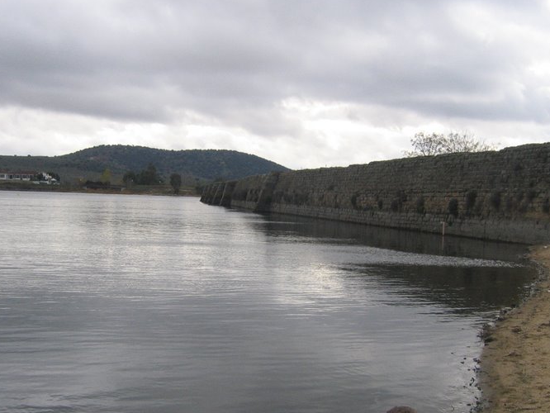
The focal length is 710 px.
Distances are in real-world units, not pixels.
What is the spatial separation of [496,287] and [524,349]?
6.82 metres

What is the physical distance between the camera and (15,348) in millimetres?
9122

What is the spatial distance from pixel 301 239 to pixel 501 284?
15.1 m

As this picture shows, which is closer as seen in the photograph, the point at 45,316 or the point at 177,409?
the point at 177,409

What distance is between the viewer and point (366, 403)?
7283 millimetres

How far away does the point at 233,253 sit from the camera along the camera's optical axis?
910 inches

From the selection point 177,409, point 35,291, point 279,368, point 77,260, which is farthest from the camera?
point 77,260

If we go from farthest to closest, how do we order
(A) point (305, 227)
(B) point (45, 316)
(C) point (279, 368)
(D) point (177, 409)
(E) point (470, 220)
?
1. (A) point (305, 227)
2. (E) point (470, 220)
3. (B) point (45, 316)
4. (C) point (279, 368)
5. (D) point (177, 409)

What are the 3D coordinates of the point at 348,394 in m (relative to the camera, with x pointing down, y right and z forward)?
(2.03, 0.80, 7.56)

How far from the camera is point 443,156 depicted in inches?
1363

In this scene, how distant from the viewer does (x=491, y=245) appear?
2716cm

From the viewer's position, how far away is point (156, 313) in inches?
471

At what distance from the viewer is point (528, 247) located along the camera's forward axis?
25.8 metres

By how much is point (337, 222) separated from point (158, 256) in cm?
2593

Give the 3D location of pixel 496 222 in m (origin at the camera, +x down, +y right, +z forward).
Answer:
(0.67, 9.06, 29.08)

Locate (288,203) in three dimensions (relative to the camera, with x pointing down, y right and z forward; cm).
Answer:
(-23, 118, 6151)

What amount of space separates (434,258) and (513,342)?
12533 mm

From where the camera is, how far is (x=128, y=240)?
28.1 m

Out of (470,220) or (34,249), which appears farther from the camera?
(470,220)

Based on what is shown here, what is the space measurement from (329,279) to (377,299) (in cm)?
302

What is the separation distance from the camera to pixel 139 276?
16989 millimetres

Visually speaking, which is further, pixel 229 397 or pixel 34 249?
pixel 34 249

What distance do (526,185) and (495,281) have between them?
11767mm
